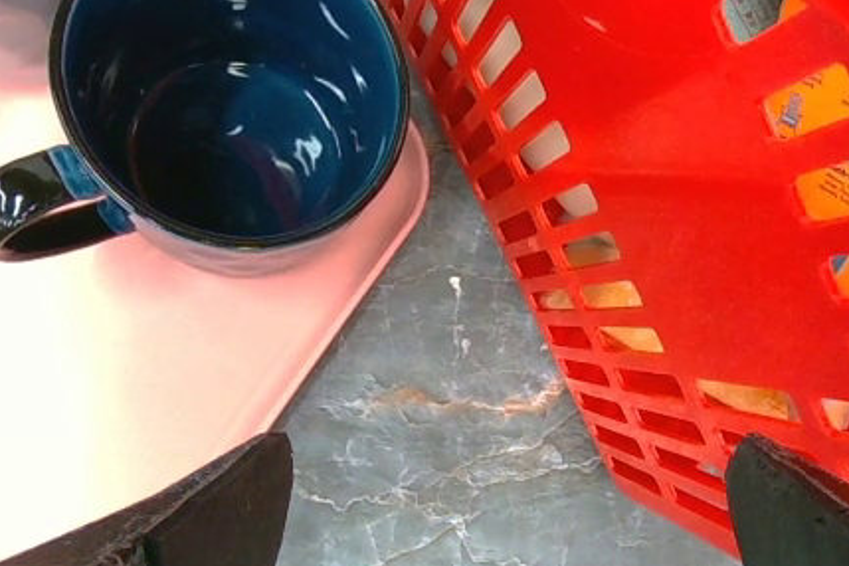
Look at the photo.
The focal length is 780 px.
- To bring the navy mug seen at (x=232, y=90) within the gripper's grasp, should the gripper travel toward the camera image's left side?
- yes
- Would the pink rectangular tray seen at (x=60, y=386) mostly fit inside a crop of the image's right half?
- no
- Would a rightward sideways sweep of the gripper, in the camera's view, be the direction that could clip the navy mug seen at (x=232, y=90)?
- no
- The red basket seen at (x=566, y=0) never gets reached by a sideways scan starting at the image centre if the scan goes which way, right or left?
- left
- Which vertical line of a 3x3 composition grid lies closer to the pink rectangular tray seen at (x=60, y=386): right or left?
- left
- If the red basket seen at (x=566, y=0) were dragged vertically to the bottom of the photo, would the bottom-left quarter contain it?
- no
